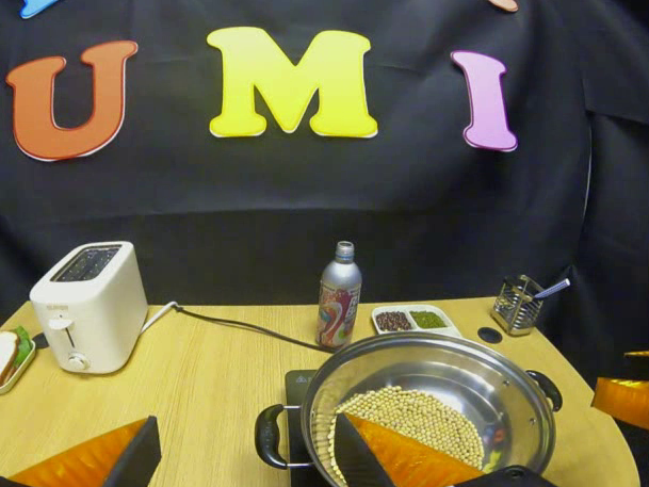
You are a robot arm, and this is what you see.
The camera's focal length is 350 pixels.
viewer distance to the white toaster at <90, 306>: 12.8in
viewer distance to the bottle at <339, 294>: 17.8in
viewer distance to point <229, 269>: 25.0in
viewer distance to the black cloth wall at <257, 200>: 23.8in
